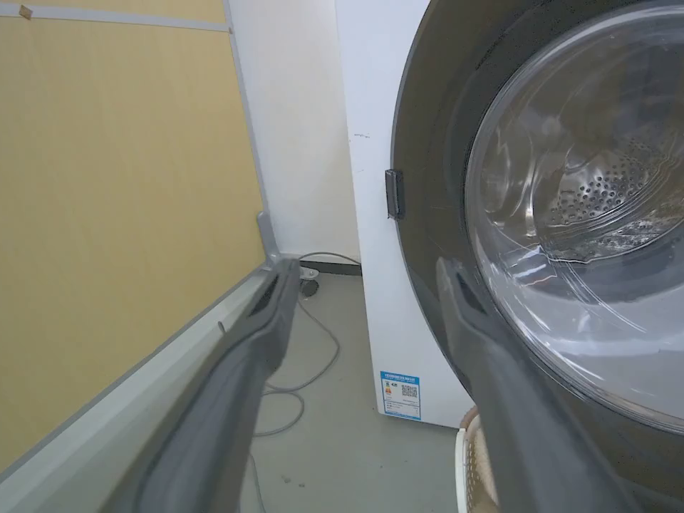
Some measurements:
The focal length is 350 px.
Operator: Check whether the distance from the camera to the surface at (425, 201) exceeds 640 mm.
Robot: No.
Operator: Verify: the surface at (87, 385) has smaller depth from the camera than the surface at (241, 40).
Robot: Yes.
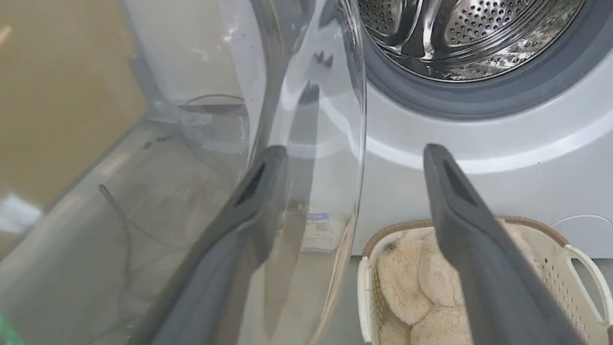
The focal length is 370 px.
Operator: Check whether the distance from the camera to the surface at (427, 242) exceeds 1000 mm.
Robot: No.
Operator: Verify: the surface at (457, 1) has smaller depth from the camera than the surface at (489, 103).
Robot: No.
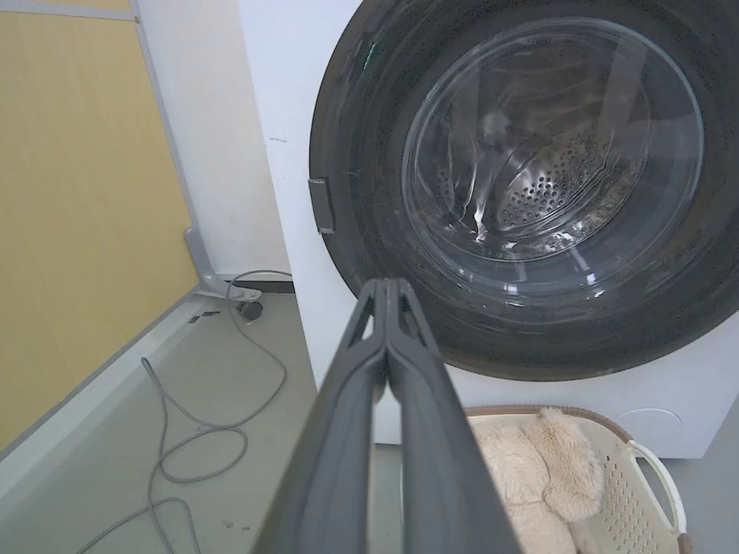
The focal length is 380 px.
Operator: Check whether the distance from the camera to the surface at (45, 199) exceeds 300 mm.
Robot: Yes.
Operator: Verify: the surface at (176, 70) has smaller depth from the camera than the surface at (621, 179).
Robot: No.
